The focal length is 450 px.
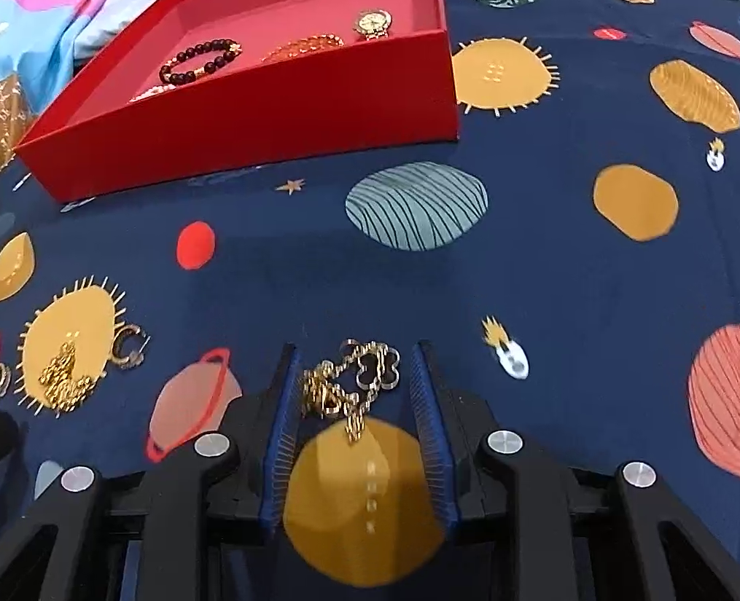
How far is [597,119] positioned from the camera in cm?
16.5

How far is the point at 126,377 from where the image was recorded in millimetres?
151

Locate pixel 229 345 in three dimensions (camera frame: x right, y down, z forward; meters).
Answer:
(-0.047, 0.016, 0.147)

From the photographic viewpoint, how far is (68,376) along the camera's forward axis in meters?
0.157

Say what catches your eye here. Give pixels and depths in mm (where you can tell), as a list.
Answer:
- gold flower bracelet (348, 380)
- bed (607, 268): 129 mm

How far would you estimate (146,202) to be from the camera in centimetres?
19.9

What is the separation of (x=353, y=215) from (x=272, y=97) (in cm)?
5.7

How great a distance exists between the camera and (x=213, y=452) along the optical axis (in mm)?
77

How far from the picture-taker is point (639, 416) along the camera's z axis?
0.104 metres

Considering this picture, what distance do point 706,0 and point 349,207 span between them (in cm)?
33.9

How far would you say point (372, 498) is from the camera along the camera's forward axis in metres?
0.112

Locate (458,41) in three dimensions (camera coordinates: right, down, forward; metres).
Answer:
(0.051, -0.142, 0.219)

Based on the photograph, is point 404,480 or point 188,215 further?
point 188,215

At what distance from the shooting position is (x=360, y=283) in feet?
0.480

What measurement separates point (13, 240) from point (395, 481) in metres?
0.274

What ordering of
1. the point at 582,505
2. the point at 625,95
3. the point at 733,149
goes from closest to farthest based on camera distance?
the point at 582,505 → the point at 733,149 → the point at 625,95

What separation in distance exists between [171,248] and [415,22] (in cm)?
20.2

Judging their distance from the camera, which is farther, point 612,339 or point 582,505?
point 612,339
